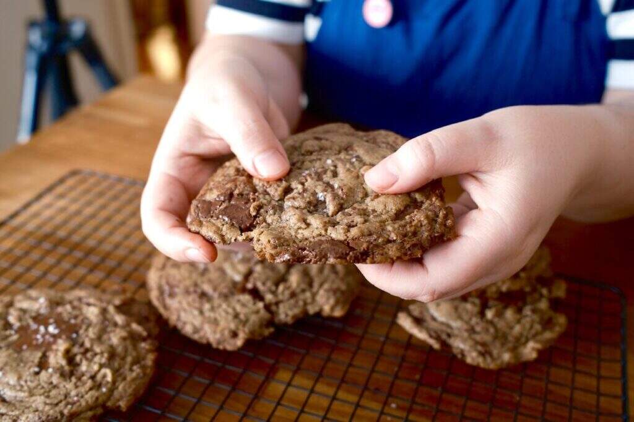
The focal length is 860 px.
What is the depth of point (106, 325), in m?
0.464
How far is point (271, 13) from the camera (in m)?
0.547
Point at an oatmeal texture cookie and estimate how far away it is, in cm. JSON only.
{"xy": [324, 205], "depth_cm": 39.8}
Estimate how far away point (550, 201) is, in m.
0.403
